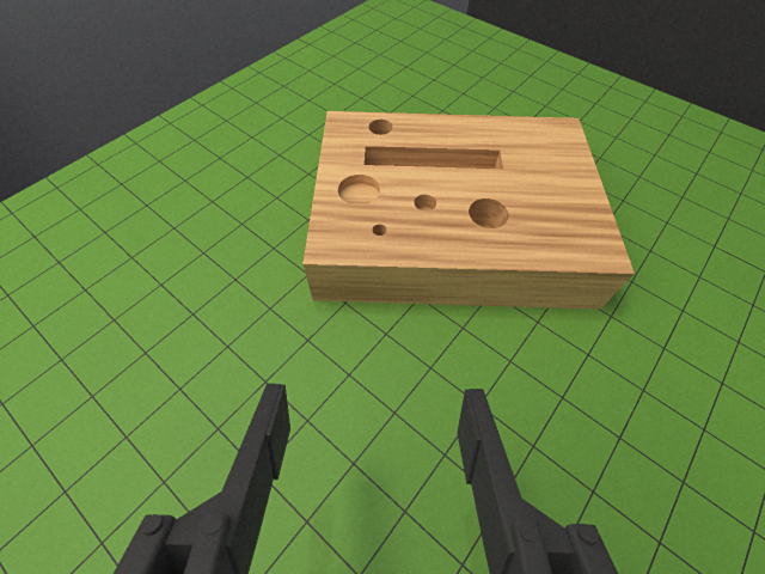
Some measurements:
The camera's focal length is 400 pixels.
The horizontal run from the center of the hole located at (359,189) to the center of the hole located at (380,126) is 2.6 inches.
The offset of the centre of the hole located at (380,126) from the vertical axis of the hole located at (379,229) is 3.9 inches.
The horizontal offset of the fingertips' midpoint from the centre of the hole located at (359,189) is 6.2 inches.
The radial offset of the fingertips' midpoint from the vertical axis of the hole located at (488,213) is 6.1 inches.
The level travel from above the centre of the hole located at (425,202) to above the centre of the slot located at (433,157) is 1.7 inches.
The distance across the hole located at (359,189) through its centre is 1.1 inches.
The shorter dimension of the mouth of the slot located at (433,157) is 0.8 inches.
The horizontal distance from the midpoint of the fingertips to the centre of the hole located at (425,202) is 5.9 inches.
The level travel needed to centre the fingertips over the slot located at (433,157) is 7.6 inches.
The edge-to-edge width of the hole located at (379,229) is 0.4 inches.
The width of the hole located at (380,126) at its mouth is 0.7 inches.
